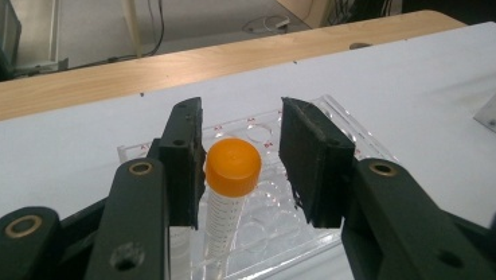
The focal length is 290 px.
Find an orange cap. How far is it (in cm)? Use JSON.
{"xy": [233, 156], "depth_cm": 10.0}
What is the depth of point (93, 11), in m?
2.01
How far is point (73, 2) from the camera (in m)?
2.11
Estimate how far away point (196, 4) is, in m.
2.16
